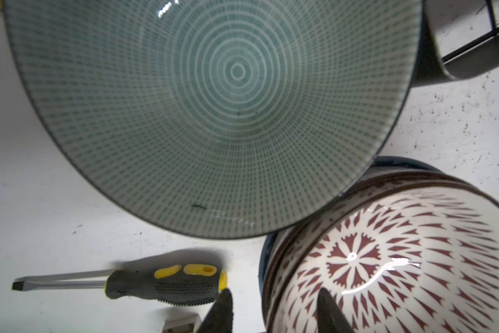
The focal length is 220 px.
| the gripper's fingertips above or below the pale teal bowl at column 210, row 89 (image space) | below |
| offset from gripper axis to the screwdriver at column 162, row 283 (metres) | left by 0.074; down by 0.046 |
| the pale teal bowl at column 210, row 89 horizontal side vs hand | left |
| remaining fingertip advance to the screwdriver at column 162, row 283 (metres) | 0.044 |
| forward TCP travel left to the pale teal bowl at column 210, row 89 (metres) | 0.050 |
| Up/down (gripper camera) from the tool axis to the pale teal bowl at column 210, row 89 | up |
